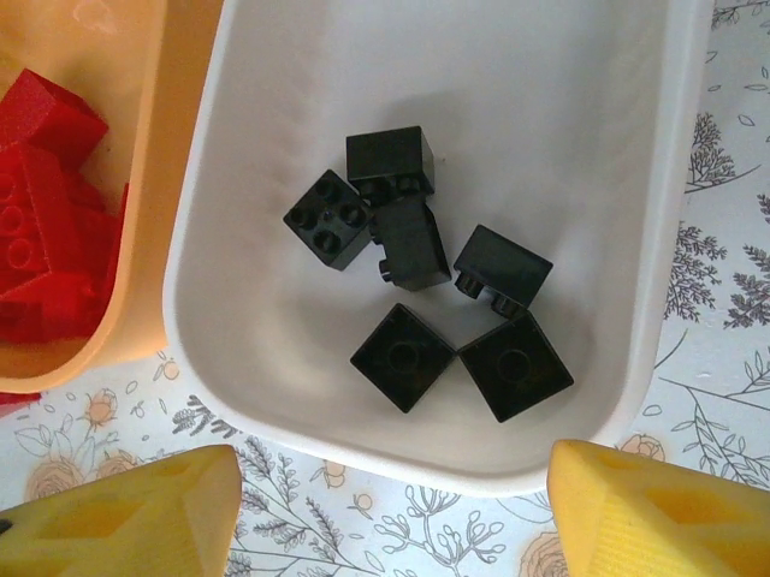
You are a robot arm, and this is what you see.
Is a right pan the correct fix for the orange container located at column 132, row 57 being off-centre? no
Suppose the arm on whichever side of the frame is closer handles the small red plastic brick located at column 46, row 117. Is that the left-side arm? yes
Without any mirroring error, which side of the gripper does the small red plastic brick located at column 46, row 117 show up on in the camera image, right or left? left
